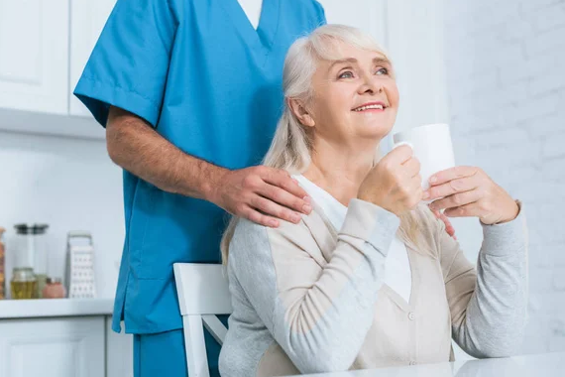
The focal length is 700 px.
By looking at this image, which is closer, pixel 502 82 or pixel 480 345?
pixel 480 345

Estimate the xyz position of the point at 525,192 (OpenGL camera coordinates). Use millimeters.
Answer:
(774, -14, -2231)

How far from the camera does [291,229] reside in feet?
3.47

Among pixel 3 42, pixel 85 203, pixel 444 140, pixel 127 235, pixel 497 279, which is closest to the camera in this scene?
pixel 444 140

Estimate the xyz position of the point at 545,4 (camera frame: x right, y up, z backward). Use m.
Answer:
(0.83, 0.58, -2.21)

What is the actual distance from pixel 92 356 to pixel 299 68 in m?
1.09

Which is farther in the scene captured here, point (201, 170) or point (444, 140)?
point (201, 170)

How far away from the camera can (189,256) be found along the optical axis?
1.32 metres

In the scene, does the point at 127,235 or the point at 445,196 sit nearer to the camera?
the point at 445,196

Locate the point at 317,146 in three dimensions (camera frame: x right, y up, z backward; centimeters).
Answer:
(6, 7, -124)

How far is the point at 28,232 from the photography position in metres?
2.18

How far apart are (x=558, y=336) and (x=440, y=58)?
1054 mm

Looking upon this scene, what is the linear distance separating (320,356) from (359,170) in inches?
16.3

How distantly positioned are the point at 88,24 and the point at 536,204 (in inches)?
58.9

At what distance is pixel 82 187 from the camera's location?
2.40m

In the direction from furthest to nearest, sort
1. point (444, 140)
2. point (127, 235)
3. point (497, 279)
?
point (127, 235) → point (497, 279) → point (444, 140)

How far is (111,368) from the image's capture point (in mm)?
1937

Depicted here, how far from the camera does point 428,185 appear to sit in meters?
0.95

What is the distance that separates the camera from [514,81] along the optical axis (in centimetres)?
230

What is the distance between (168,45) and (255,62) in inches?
7.0

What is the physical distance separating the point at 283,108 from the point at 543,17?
4.09 feet

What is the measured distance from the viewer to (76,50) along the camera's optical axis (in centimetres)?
212

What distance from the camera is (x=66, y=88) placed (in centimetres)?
210
